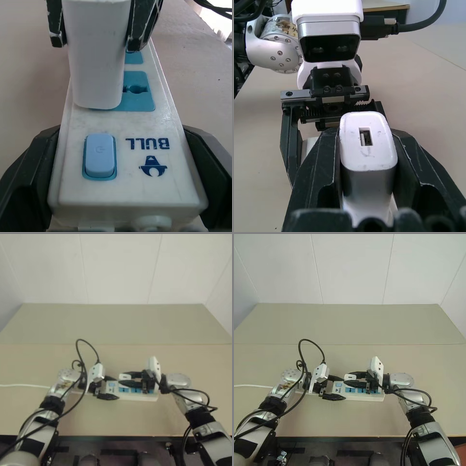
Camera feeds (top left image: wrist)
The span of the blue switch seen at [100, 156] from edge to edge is 13 mm.
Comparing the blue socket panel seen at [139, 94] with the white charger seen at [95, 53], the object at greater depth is the blue socket panel.
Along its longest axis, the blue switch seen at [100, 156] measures 20 mm.
